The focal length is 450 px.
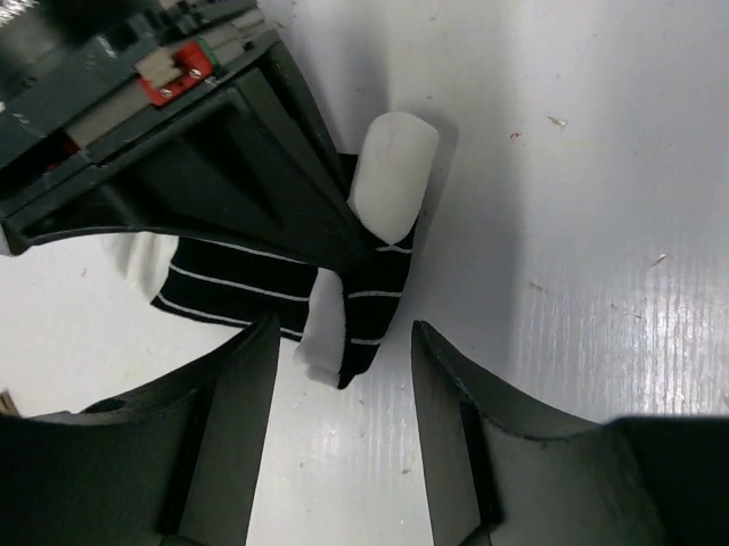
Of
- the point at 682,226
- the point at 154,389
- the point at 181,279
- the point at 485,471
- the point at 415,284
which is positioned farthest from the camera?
the point at 181,279

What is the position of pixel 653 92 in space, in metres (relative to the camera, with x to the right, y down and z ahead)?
(0.095, -0.060, 0.144)

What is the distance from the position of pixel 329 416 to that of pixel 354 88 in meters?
0.14

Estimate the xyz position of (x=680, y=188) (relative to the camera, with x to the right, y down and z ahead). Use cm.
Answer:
(10.3, -2.9, 14.3)

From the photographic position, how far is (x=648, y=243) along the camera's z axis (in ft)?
0.48

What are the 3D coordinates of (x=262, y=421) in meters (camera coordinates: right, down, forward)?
(-0.028, 0.041, 0.125)

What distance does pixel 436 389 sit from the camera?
9.9 centimetres

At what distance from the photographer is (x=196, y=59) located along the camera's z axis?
107 mm

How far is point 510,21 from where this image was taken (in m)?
0.16

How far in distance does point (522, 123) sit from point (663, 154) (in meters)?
0.05

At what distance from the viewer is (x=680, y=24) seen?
140mm

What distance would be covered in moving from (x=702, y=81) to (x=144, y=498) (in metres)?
0.18

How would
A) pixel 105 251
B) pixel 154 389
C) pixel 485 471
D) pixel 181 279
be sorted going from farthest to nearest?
pixel 105 251, pixel 181 279, pixel 154 389, pixel 485 471

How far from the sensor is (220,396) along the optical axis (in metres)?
0.09

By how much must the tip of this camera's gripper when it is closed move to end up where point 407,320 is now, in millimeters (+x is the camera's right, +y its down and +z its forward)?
(24, 0, 33)

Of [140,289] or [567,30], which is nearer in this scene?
[567,30]

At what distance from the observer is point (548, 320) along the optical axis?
0.530ft

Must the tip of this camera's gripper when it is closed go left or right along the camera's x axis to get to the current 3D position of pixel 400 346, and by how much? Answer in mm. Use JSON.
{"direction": "right", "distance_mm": 21}

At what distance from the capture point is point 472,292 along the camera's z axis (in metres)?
0.17

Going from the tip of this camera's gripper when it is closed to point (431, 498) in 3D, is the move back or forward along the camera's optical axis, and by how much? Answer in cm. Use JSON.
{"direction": "back", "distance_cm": 4.3}

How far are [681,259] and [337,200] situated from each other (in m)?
0.11

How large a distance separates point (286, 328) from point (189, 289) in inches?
2.00

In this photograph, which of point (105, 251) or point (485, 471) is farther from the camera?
point (105, 251)

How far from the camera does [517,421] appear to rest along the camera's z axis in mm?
70

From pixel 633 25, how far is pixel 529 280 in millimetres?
90

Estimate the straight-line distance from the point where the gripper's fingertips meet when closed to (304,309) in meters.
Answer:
0.04

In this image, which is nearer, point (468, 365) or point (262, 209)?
point (468, 365)
